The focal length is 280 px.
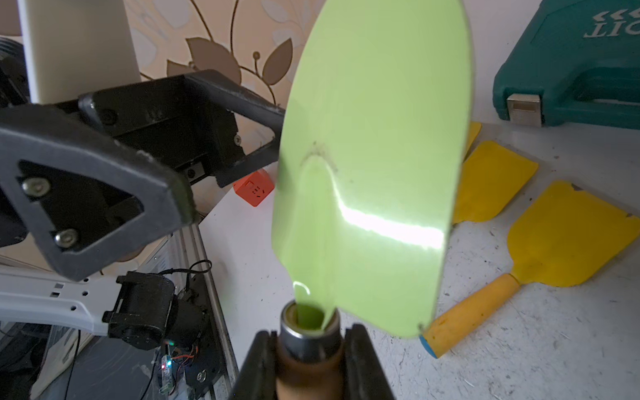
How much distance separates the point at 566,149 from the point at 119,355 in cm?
80.6

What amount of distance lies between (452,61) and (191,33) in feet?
2.05

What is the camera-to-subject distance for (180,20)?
0.51 metres

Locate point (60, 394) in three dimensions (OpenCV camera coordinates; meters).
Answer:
(-0.601, 0.416, 0.628)

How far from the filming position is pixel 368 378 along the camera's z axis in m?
0.07

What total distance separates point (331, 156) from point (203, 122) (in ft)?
0.36

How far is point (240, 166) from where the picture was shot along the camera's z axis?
0.15 m

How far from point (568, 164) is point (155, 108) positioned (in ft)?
1.24

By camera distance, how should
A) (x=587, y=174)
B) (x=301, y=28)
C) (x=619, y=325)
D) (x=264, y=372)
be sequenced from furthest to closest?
(x=301, y=28), (x=587, y=174), (x=619, y=325), (x=264, y=372)

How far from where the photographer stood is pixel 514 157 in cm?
32.1

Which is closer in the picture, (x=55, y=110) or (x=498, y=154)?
(x=55, y=110)

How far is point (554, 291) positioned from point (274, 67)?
2.021 ft

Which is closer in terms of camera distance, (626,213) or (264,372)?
(264,372)

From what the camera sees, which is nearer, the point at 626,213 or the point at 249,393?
the point at 249,393

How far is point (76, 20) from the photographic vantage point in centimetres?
11.7

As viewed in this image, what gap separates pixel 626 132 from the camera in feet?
0.95

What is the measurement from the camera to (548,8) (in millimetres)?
336

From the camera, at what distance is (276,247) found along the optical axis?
0.09 m

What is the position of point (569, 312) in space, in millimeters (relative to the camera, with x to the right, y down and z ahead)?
(210, 89, 253)

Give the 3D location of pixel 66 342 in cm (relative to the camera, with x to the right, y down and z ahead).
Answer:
(-66.1, 34.5, 70.5)

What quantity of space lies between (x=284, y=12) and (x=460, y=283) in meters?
0.60

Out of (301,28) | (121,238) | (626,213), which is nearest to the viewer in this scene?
(121,238)

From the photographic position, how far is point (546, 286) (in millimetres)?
269
